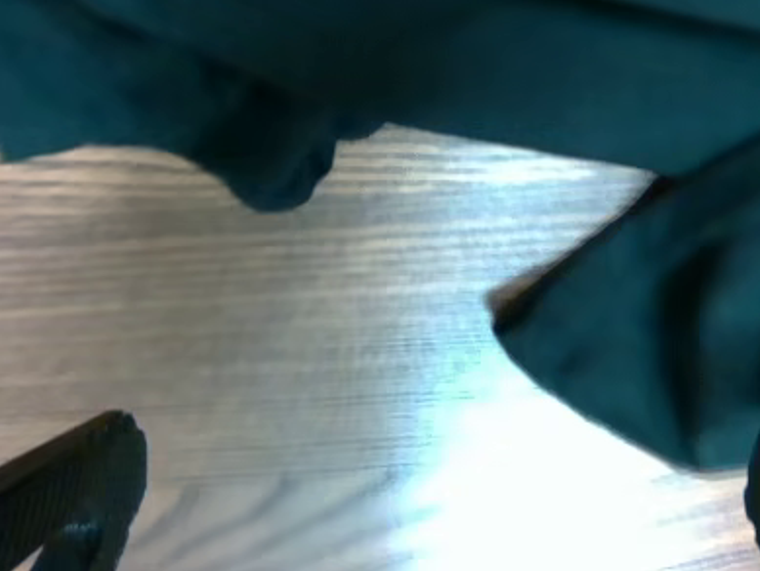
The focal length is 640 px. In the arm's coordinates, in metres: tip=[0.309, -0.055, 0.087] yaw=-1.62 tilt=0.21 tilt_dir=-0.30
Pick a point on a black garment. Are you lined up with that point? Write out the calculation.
Black garment: pixel (725, 28)
Where the gripper would land: (431, 260)
Gap right in the picture ≈ 0.064 m
Gap up in the picture ≈ 0.065 m
Picture right, in the arm's axes = (cos(yaw), sin(yaw)) = (cos(-1.62), sin(-1.62)) = (-0.049, -0.999)
Picture up, in the arm's axes = (-sin(yaw), cos(yaw)) = (0.999, -0.049)
Move = gap right × picture right + gap up × picture up = 0.064 × (-0.049, -0.999) + 0.065 × (0.999, -0.049) = (0.062, -0.067) m
Goal = tip + move = (0.309, -0.055) + (0.062, -0.067) = (0.371, -0.122) m
Distance to move = √(0.062² + (-0.067)²) = 0.091 m
Lined up (within 0.02 m)? 0.091 ≥ 0.02, so no
